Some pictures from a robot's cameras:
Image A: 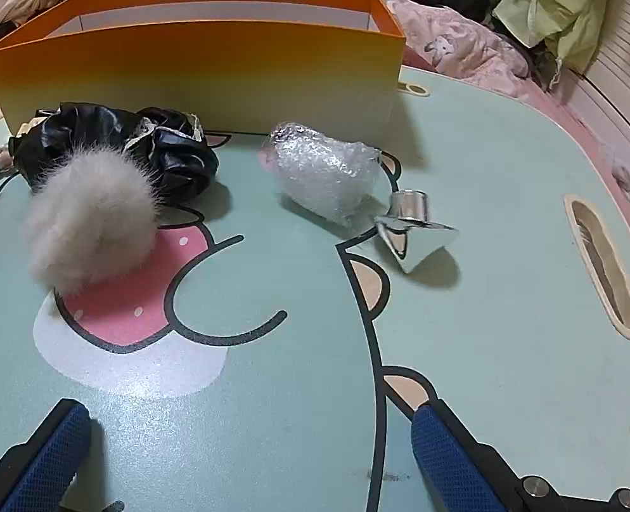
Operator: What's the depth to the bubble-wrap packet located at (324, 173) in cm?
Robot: 15cm.
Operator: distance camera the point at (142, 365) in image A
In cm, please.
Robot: 11cm.
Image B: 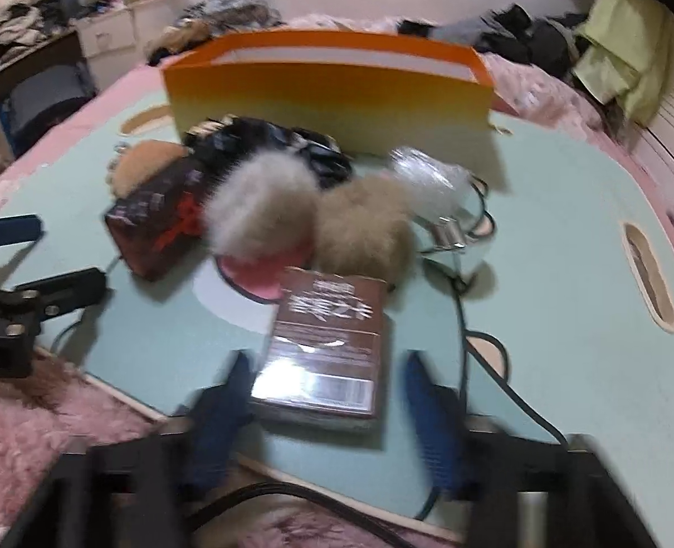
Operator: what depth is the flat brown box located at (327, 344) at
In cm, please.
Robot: 12cm.
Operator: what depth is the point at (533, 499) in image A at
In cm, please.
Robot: 6cm.
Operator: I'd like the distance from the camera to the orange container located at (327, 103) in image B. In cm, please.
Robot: 21cm.
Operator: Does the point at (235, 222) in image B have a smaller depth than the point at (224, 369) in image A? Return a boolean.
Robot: False
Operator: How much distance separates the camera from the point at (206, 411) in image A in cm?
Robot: 11cm.
